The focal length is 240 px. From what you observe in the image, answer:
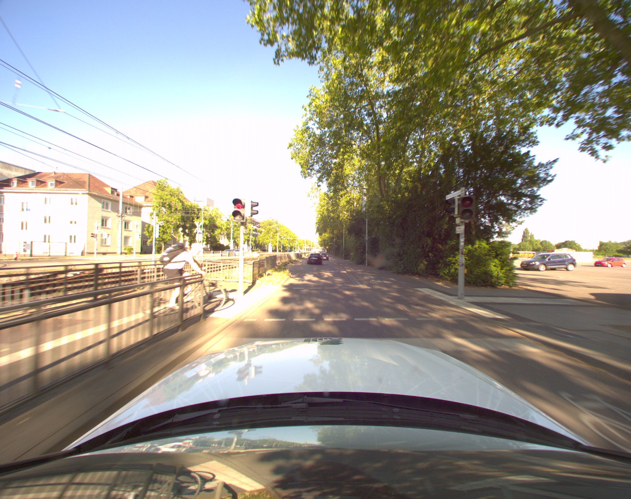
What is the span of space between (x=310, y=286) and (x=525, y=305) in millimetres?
7402

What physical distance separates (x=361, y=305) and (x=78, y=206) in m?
50.6

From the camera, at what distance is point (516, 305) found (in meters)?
6.62

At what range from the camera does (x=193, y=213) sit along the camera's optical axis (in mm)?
58288

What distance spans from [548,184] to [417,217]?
6.16m

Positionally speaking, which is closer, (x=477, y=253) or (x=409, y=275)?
(x=477, y=253)

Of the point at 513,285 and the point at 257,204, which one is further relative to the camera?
the point at 513,285

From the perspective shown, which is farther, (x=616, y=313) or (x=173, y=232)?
(x=173, y=232)

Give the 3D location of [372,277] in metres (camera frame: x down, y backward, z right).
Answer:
(1.59, -12.93, 2.87)

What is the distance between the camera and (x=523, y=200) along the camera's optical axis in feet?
30.4

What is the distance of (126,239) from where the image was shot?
4535 centimetres

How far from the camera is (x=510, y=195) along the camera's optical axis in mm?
9641

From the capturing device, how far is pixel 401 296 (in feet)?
26.5

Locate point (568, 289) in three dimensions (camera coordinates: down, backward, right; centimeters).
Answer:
(167, -957, 1007)

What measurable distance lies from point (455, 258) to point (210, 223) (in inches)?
2701

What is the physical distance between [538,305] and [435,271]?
5850 mm

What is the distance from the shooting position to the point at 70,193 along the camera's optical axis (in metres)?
37.2

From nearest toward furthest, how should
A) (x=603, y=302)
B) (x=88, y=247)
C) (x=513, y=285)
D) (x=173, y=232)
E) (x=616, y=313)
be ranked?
(x=616, y=313)
(x=603, y=302)
(x=513, y=285)
(x=88, y=247)
(x=173, y=232)

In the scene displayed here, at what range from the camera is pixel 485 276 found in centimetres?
1032

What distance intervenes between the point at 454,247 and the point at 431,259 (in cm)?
151

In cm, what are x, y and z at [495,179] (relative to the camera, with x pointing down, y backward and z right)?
(-301, -1055, 783)

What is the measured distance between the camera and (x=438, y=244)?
12.6m

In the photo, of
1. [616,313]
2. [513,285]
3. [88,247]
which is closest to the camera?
[616,313]
